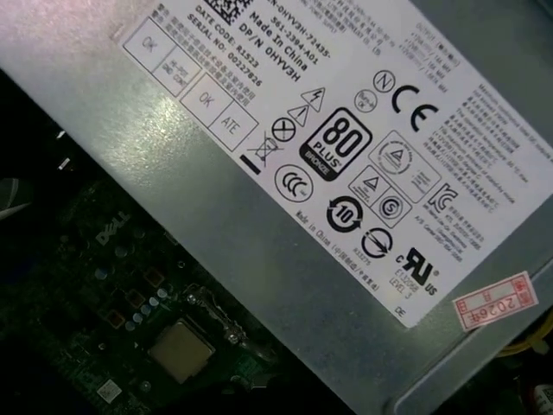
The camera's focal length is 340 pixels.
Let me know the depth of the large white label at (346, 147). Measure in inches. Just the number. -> 2.5
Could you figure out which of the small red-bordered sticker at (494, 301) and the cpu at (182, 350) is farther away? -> cpu
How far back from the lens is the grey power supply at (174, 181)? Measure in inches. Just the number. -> 2.6
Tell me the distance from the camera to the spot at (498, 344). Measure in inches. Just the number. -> 2.6
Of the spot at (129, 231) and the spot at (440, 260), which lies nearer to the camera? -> spot at (440, 260)
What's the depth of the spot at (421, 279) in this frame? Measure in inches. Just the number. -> 2.6
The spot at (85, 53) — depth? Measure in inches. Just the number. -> 2.5
